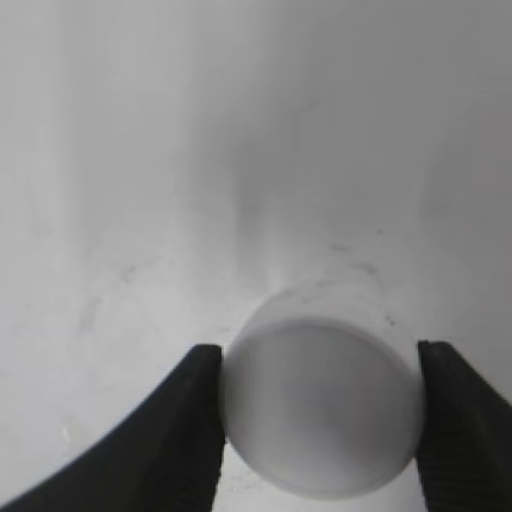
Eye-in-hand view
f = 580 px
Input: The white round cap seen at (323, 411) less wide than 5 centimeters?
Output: yes
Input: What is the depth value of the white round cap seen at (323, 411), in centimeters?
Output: roughly 10.4 centimeters
